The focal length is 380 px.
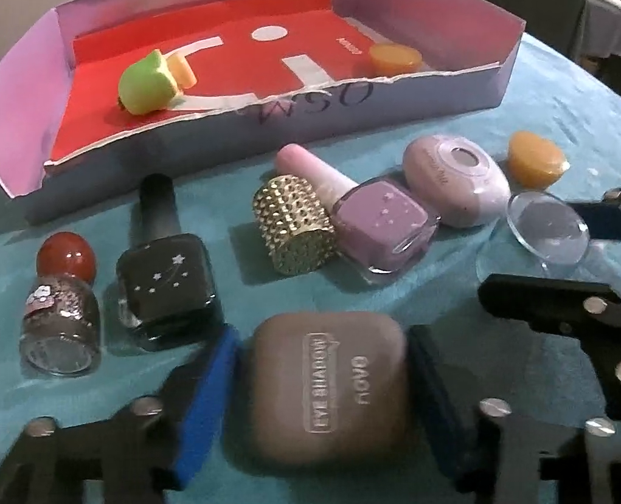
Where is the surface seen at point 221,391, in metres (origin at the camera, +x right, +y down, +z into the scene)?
(-0.025, 0.040, 0.099)

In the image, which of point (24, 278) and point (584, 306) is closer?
point (584, 306)

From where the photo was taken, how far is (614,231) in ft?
0.419

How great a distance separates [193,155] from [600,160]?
0.265 m

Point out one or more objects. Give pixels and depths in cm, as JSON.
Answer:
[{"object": "brown eyeshadow compact", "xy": [331, 394], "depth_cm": 9.8}]

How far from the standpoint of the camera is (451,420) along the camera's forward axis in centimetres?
7.4

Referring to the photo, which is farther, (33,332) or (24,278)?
(24,278)

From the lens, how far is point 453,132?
0.208m

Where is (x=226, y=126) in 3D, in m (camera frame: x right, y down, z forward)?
(-0.036, -0.054, 0.153)

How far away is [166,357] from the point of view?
0.396ft

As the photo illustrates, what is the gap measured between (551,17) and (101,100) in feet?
4.117

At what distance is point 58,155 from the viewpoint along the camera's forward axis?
185 millimetres

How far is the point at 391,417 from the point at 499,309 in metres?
0.061

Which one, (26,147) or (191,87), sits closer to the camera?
(26,147)

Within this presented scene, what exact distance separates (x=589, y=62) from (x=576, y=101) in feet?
5.961

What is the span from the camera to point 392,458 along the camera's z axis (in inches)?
3.71

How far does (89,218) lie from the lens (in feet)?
0.518

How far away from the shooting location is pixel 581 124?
231mm
